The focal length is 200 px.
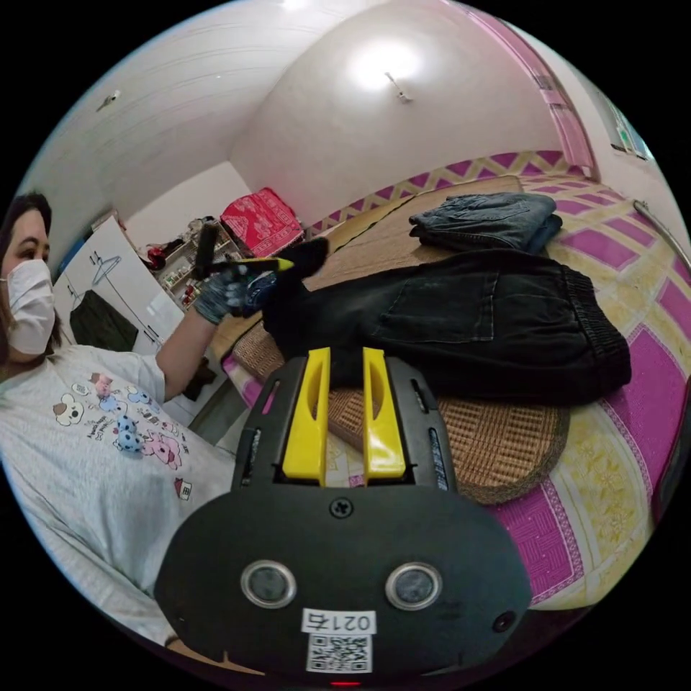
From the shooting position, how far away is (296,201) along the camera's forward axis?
8.161 ft

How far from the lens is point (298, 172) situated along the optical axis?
6.669 feet

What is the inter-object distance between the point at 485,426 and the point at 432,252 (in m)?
0.47

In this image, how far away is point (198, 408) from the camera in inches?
91.98

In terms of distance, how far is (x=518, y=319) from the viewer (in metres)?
0.20

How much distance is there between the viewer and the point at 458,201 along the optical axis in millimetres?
462

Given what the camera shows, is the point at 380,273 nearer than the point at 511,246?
No

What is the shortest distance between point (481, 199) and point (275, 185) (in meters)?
3.21

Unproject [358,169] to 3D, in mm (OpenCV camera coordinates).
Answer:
(118, -1958, 1675)

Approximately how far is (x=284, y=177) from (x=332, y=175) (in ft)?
2.83

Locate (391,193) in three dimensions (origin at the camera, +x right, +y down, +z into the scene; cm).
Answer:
(46.3, -163.7, 170.9)

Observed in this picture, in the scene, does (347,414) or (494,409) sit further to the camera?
(347,414)

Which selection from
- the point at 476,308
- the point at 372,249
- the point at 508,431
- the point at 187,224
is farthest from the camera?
the point at 187,224

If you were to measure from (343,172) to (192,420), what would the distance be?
12.207 feet

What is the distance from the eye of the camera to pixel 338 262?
0.85 m

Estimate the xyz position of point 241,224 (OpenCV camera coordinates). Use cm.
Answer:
(-152.0, -183.1, 236.9)

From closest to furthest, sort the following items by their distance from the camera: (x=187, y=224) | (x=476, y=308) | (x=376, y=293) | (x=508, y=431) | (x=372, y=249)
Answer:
1. (x=508, y=431)
2. (x=476, y=308)
3. (x=376, y=293)
4. (x=372, y=249)
5. (x=187, y=224)

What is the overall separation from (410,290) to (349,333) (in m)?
0.15

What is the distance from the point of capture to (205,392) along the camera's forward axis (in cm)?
236.3

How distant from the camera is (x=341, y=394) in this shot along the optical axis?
307mm

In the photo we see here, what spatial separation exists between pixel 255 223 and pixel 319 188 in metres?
1.06

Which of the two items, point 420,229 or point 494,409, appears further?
point 420,229

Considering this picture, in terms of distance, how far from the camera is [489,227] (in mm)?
309
